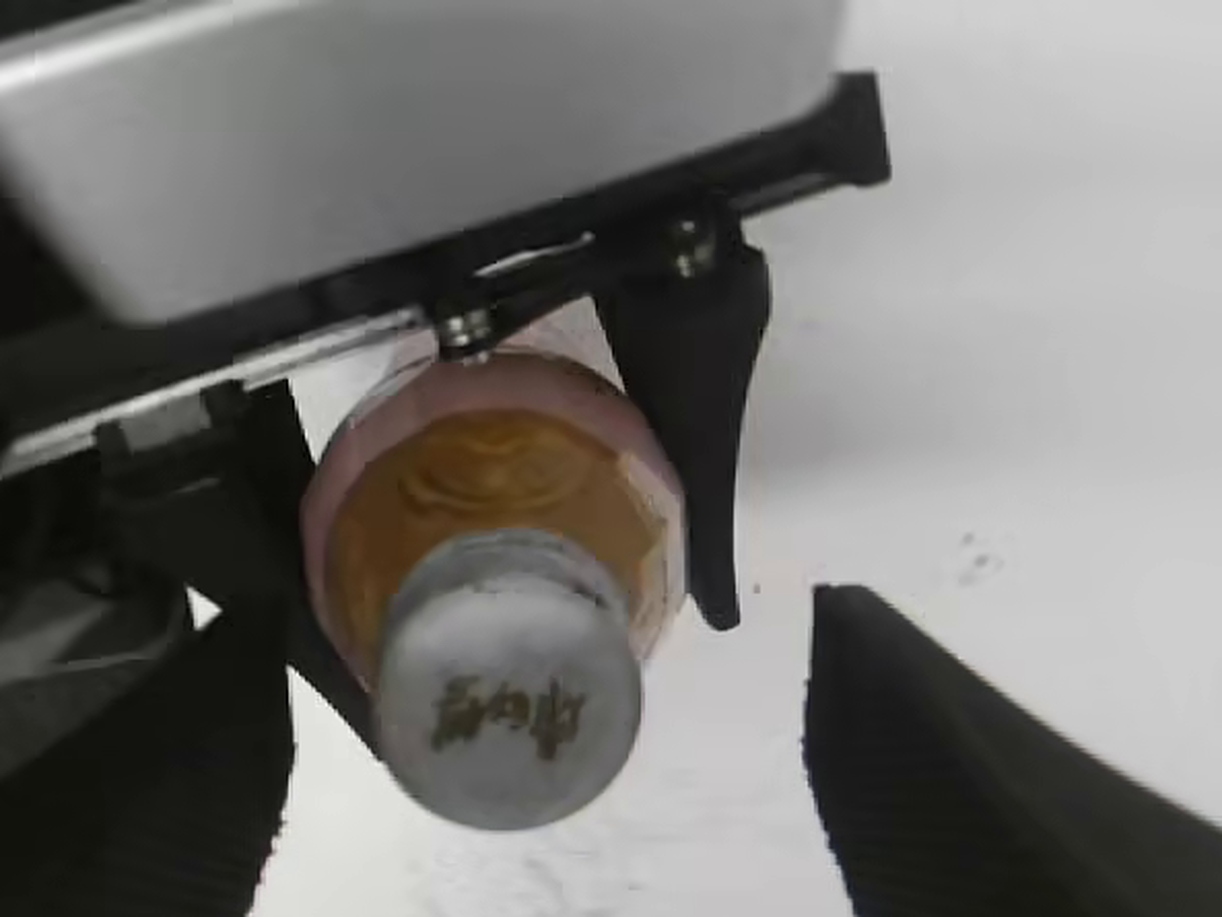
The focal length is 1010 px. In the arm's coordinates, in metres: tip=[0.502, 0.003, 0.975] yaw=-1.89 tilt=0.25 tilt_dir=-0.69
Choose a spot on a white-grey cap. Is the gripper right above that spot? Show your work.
White-grey cap: at (505, 683)
Where the gripper would land: (557, 669)
Gap right in the image ≈ -0.007 m
Gap up in the image ≈ 0.006 m
Image right, in the arm's axes = (cos(yaw), sin(yaw)) = (cos(-1.89), sin(-1.89)) = (-0.314, -0.949)
Image up, in the arm's axes = (-sin(yaw), cos(yaw)) = (0.949, -0.314)
Move = gap right · image right + gap up · image up = -0.007 · (-0.314, -0.949) + 0.006 · (0.949, -0.314) = (0.008, 0.005) m
Goal = tip + move = (0.502, 0.003) + (0.008, 0.005) = (0.510, 0.008) m
Distance to move = √(0.008² + 0.005²) = 0.009 m
Lined up (within 0.02 m)? 0.009 < 0.02, so yes
